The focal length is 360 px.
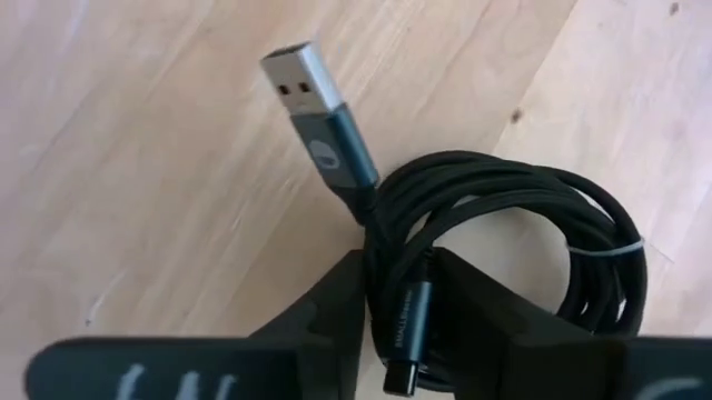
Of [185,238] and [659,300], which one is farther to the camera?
[659,300]

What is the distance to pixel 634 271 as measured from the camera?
105 millimetres

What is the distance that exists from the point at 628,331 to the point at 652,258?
3.0cm

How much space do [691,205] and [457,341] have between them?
0.10 m

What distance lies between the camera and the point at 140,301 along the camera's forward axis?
80 mm

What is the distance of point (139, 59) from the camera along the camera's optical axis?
7.8cm

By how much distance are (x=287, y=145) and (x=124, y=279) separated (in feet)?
0.15

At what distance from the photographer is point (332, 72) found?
88 mm

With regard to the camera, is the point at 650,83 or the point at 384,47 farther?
the point at 650,83

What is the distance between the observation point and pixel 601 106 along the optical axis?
0.358 feet

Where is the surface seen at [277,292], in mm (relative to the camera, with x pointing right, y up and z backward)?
(-20, -22, -88)

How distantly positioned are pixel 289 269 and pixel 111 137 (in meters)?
0.05

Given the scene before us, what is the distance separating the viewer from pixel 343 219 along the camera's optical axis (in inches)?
3.60

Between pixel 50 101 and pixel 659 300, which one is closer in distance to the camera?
pixel 50 101

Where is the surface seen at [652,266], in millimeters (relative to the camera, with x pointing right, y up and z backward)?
(98, -21, -118)

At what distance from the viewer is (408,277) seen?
9.0 centimetres

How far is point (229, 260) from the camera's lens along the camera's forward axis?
85 millimetres

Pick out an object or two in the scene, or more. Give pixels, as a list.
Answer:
- black coiled cable [523,240]
- grey metal-tipped plug [317,106]
